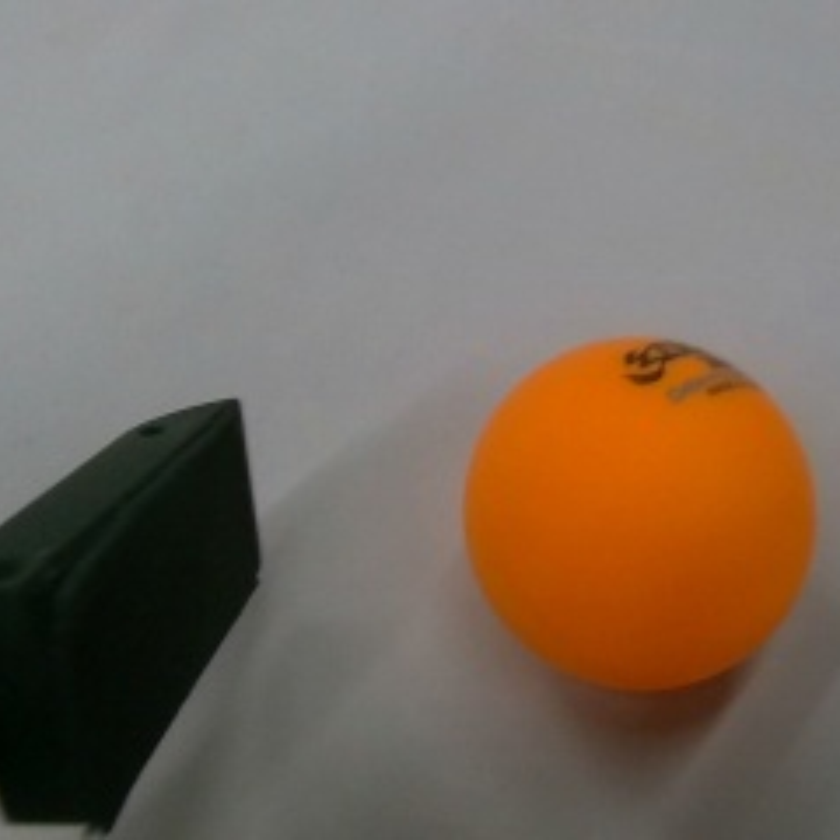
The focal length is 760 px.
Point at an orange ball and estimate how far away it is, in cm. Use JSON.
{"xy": [638, 512], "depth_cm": 7.4}
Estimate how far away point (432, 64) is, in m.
0.149
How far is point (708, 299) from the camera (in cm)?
12.7
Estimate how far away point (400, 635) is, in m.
0.099
